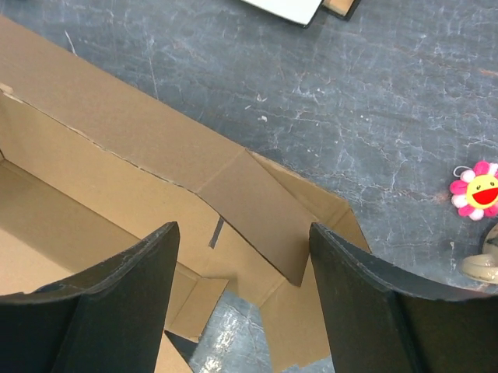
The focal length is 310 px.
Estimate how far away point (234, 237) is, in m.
0.248
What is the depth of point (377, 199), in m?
0.355
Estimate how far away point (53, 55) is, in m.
0.167
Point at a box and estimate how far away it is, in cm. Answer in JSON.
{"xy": [106, 165], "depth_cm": 26.0}
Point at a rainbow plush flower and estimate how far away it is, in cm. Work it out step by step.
Position in the image: (475, 198)
Endpoints: (473, 168), (473, 220)
Size in pixels = 220 - 168 = 52 px
Actual size: about 6.1 cm
Depth = focal length * actual size / size in pixels = 310 * 6.1 / 52 = 36.4 cm
